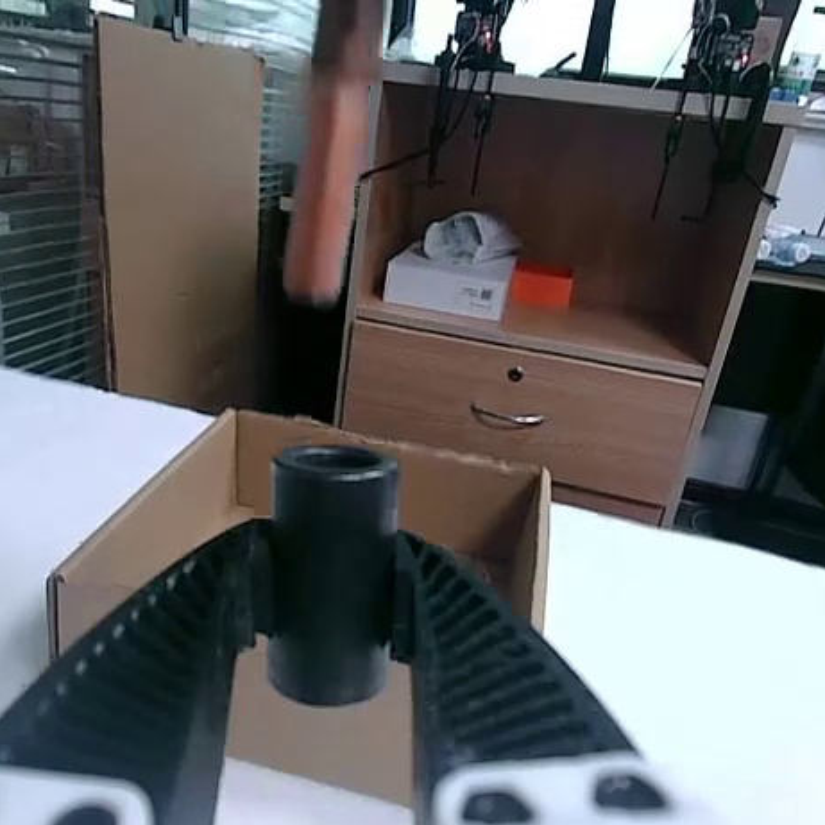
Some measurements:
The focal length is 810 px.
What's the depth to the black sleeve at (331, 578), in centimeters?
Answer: 11.9 centimeters
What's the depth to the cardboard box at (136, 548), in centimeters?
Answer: 28.1 centimeters
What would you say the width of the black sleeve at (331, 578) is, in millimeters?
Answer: 18 millimeters
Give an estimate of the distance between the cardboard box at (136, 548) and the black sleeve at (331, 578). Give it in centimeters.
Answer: 17.8 centimeters
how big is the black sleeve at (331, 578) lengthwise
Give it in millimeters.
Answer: 39 millimeters
